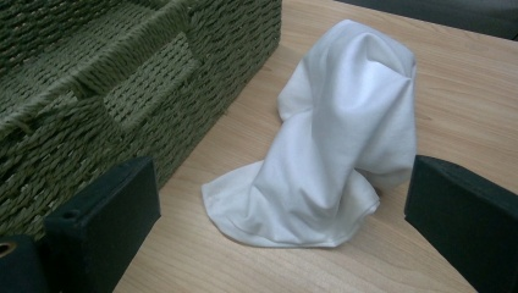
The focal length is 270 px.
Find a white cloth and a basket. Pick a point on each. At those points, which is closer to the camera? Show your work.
White cloth: pixel (293, 200), depth: about 18.9 cm
Basket: pixel (126, 71), depth: about 15.6 cm
Comparison: 15.6 < 18.9
Closer to the camera: basket
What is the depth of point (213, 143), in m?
0.253
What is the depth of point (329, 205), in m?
0.175
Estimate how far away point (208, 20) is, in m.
0.200
